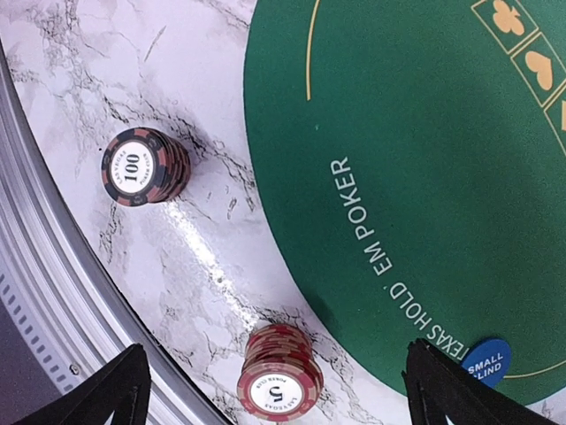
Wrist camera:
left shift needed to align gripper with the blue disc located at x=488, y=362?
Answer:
no
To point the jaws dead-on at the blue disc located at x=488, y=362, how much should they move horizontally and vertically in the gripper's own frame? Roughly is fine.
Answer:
The gripper should go 15 cm right and 8 cm down.
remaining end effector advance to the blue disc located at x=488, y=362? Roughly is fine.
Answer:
4 cm in the pointing direction.
